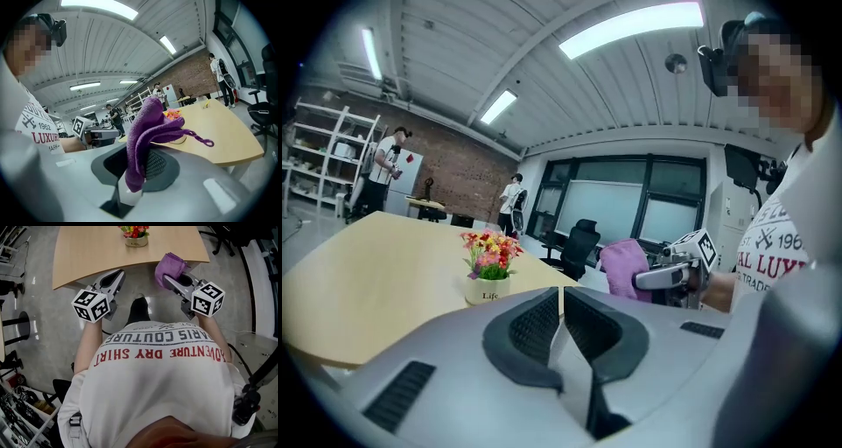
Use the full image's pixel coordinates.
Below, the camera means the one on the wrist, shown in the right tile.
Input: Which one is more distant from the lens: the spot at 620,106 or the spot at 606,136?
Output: spot at 606,136
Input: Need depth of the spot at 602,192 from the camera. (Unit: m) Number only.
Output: 2.55
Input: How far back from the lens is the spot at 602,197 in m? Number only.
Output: 2.54
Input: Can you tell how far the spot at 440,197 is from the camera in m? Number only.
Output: 2.67
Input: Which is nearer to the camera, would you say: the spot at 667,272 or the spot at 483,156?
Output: spot at 667,272
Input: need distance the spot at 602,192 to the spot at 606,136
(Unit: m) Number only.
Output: 1.10
